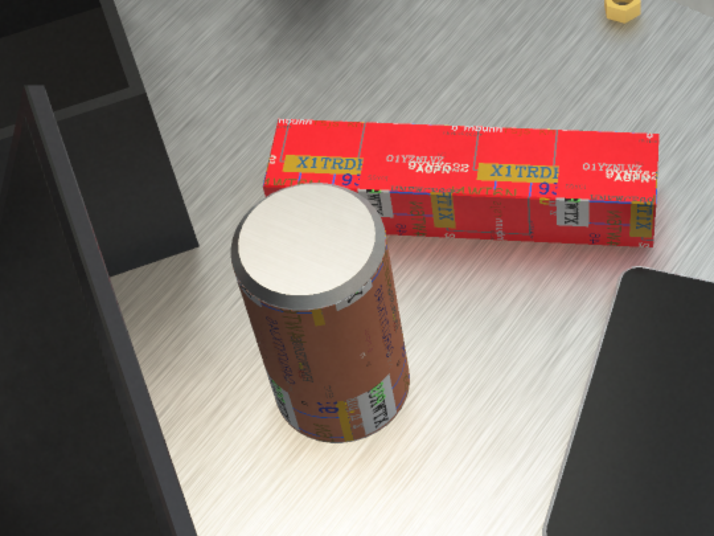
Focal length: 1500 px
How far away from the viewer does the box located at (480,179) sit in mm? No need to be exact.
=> 746
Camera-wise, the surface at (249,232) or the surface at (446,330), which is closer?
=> surface at (249,232)
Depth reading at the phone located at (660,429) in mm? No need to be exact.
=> 686
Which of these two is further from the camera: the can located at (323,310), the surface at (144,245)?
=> surface at (144,245)
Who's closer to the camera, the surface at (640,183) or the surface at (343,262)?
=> surface at (343,262)
